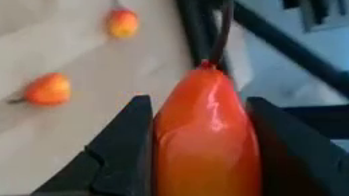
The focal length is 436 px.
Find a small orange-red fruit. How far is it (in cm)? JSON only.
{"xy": [203, 147], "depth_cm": 8.9}
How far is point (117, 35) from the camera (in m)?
0.48
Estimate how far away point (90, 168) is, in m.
0.07
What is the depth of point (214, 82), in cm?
10.1
